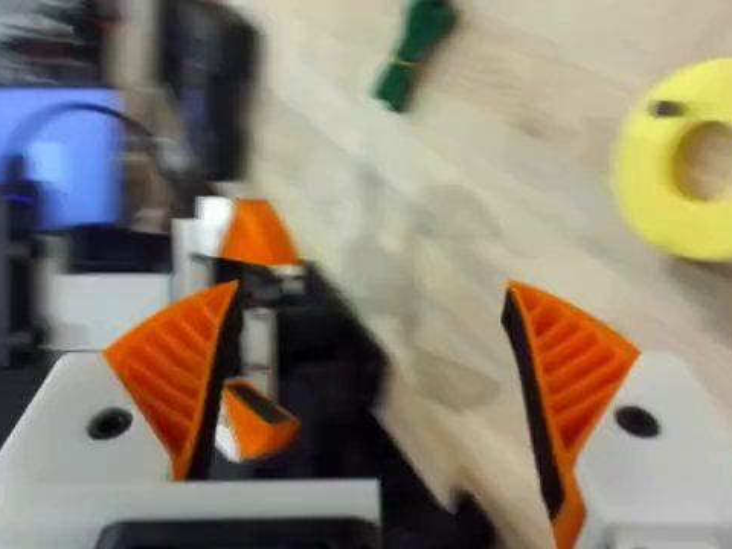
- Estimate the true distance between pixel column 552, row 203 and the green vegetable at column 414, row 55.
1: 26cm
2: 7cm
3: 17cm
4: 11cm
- 3: 17cm
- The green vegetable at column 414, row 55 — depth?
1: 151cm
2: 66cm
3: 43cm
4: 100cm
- 3: 43cm
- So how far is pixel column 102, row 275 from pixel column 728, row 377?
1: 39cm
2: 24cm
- 1: 39cm
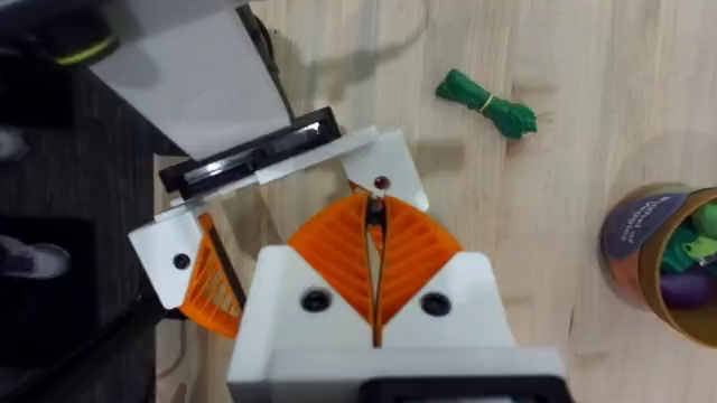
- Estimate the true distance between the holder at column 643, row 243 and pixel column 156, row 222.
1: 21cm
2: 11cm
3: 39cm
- 3: 39cm
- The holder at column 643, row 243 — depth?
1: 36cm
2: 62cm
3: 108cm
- 1: 36cm
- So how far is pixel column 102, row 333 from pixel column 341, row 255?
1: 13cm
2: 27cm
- 2: 27cm
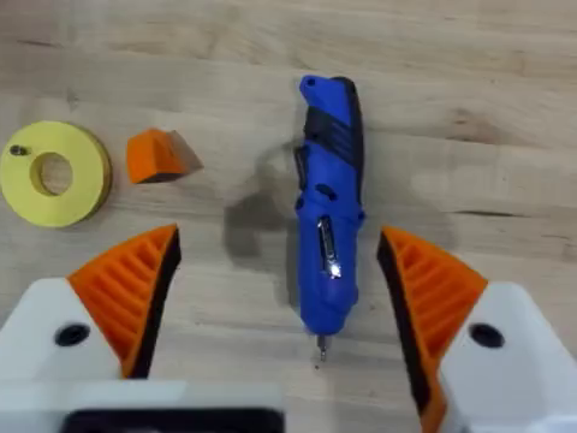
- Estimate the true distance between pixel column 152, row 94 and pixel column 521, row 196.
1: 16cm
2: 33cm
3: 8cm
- 2: 33cm
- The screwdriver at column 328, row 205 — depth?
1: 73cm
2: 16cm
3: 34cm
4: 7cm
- 3: 34cm
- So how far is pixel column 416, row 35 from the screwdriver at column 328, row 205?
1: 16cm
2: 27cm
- 1: 16cm
